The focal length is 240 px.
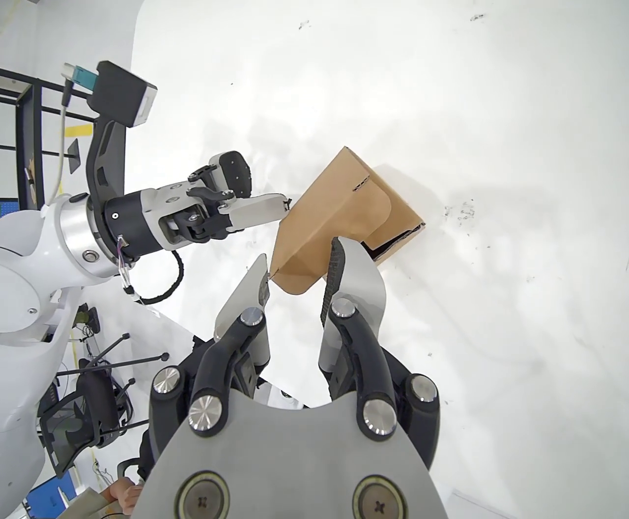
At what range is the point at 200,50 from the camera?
34.0 centimetres

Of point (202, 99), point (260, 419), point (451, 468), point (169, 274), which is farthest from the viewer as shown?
point (169, 274)

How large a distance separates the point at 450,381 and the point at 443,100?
0.878 ft

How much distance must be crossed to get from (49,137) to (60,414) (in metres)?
2.534

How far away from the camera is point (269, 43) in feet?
0.925

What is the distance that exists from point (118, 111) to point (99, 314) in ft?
8.915

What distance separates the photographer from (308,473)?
0.048 metres

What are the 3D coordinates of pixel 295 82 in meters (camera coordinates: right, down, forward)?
(-0.001, -0.203, 0.272)

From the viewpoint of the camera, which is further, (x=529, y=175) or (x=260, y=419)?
(x=529, y=175)

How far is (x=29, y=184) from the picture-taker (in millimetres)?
889

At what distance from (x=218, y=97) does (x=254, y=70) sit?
71 mm

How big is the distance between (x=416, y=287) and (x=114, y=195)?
28.7cm

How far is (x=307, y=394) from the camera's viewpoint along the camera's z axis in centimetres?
31.7

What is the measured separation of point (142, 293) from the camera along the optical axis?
47.9 cm

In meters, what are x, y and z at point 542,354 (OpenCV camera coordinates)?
(0.214, 0.086, 0.182)

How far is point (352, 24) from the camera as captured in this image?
0.753ft

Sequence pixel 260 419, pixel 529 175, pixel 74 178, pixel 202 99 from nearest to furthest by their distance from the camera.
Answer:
pixel 260 419, pixel 529 175, pixel 202 99, pixel 74 178

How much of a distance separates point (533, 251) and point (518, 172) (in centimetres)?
6.7

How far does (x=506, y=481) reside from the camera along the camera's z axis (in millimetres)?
201

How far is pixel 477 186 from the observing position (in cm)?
19.5

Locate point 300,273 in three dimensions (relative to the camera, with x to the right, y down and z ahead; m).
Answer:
(0.002, 0.011, 0.140)

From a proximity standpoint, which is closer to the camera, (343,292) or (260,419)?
(260,419)

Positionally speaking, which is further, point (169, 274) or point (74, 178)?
point (74, 178)
